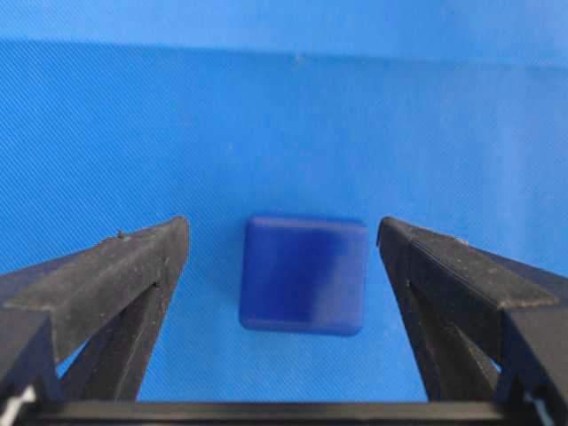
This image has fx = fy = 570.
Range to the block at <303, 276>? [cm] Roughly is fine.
approximately 18 cm
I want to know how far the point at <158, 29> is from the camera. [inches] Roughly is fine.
approximately 9 in
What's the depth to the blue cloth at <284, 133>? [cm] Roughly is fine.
approximately 22 cm
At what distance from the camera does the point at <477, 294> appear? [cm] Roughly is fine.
approximately 10 cm
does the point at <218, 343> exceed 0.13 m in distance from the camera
yes
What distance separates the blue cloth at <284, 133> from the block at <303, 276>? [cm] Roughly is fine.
approximately 7 cm
